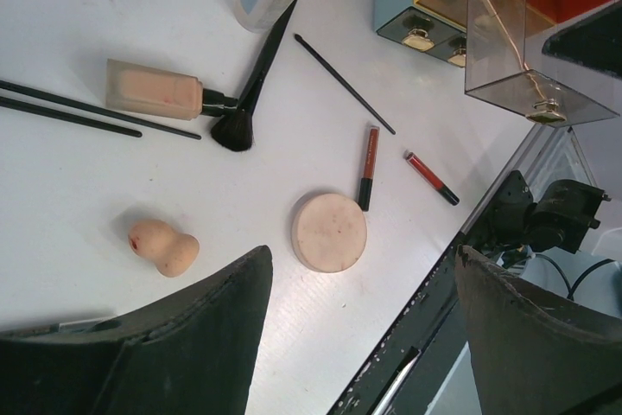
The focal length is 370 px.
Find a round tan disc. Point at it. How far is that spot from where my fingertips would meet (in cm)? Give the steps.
Where the fingertips would meet: at (362, 253), depth ≈ 14.9 cm
Round tan disc: at (330, 226), depth ≈ 40.4 cm
Forward = object depth − fingertip depth = 40.4 − 14.9 = 25.5 cm
Right of the fingertips ≈ -3.8 cm
Down from the fingertips ≈ 0.2 cm
Straight-line distance = √(forward² + right² + down²) = √(25.5² + (-3.8)² + 0.2²) = 25.8 cm
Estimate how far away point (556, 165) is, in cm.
68.9
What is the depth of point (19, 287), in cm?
26.8
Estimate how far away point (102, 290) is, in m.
0.296
